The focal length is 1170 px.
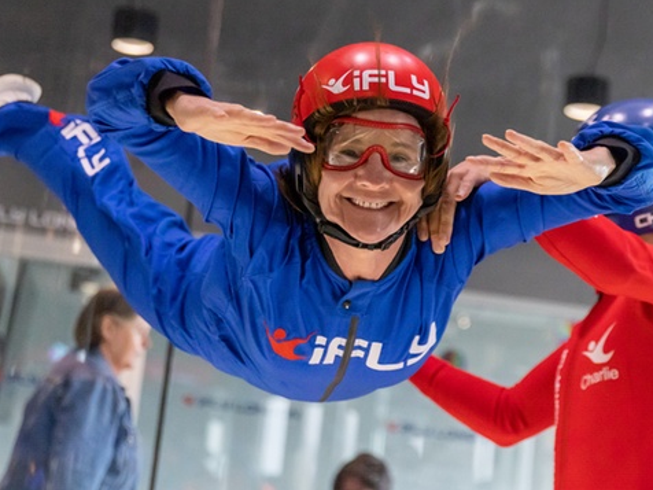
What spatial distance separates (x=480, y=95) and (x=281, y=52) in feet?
2.19

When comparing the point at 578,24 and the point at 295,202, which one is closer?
the point at 295,202

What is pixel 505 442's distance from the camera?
103 inches

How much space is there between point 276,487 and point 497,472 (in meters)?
0.77

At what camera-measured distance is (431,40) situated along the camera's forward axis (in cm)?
386

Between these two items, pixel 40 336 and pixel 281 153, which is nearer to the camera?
pixel 281 153

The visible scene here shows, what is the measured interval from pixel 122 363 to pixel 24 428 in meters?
0.34

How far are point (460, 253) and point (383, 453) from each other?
2157mm

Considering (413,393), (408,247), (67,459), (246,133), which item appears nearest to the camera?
(246,133)

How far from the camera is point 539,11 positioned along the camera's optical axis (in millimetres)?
4018

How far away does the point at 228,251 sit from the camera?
2.05 meters

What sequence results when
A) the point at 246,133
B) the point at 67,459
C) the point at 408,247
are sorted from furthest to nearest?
the point at 67,459, the point at 408,247, the point at 246,133

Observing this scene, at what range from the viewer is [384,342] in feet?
6.62

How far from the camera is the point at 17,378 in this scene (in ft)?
11.9

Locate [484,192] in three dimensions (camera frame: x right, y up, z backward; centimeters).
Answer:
(27, 9, -197)

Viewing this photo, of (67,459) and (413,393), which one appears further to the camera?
(413,393)

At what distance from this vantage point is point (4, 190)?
3.65 m

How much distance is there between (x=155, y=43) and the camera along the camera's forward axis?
3732 mm

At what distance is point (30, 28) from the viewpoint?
373cm

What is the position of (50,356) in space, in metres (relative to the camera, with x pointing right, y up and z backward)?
(-0.85, -0.34, -3.64)

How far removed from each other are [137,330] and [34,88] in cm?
103

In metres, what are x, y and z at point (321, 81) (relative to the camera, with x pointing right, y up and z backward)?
(-0.01, 0.27, -1.90)

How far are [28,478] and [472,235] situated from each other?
200cm
